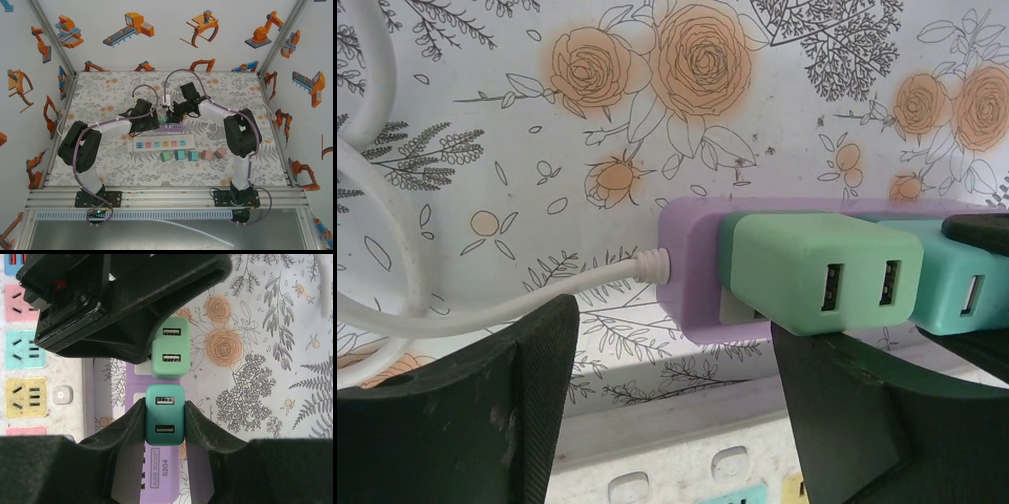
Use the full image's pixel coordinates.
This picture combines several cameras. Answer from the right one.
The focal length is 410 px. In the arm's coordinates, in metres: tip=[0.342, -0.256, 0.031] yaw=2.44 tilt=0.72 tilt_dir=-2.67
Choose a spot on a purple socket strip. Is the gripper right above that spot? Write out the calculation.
Purple socket strip: at (692, 276)
Spot straight below the gripper: (672, 304)
Offset right in the picture ~ 0.003 m
Offset up in the picture ~ 0.014 m
Picture right, in the arm's axes = (cos(yaw), sin(yaw)) = (cos(2.44), sin(2.44)) = (-0.764, 0.645)
Picture up, in the arm's axes = (-sin(yaw), cos(yaw)) = (-0.645, -0.764)
Move = offset right * picture right + offset up * picture up = 0.003 * (-0.764, 0.645) + 0.014 * (-0.645, -0.764) = (-0.011, -0.009) m
Target = tip + move = (0.342, -0.256) + (-0.011, -0.009) = (0.331, -0.265) m
Length of the move = sqrt((-0.011)**2 + (-0.009)**2) = 0.014 m
Lined up (within 0.02 m)? 0.014 < 0.02, so yes
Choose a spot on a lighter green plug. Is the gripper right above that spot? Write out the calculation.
Lighter green plug: at (822, 271)
Spot straight below the gripper: (672, 304)
Offset right in the picture ~ 0.019 m
Offset up in the picture ~ 0.024 m
Picture right, in the arm's axes = (cos(yaw), sin(yaw)) = (cos(2.44), sin(2.44)) = (-0.764, 0.645)
Picture up, in the arm's axes = (-sin(yaw), cos(yaw)) = (-0.645, -0.764)
Move = offset right * picture right + offset up * picture up = 0.019 * (-0.764, 0.645) + 0.024 * (-0.645, -0.764) = (-0.030, -0.006) m
Target = tip + move = (0.342, -0.256) + (-0.030, -0.006) = (0.312, -0.262) m
Length of the move = sqrt((-0.030)**2 + (-0.006)**2) = 0.031 m
Lined up (within 0.02 m)? 0.031 >= 0.02, so no
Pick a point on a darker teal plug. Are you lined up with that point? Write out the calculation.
Darker teal plug: at (959, 296)
Spot straight below the gripper: (672, 304)
Offset right in the picture ~ 0.063 m
Offset up in the picture ~ 0.014 m
Picture right, in the arm's axes = (cos(yaw), sin(yaw)) = (cos(2.44), sin(2.44)) = (-0.764, 0.645)
Picture up, in the arm's axes = (-sin(yaw), cos(yaw)) = (-0.645, -0.764)
Move = offset right * picture right + offset up * picture up = 0.063 * (-0.764, 0.645) + 0.014 * (-0.645, -0.764) = (-0.057, 0.030) m
Target = tip + move = (0.342, -0.256) + (-0.057, 0.030) = (0.285, -0.226) m
Length of the move = sqrt((-0.057)**2 + 0.030**2) = 0.064 m
Lined up (within 0.02 m)? 0.064 >= 0.02, so no
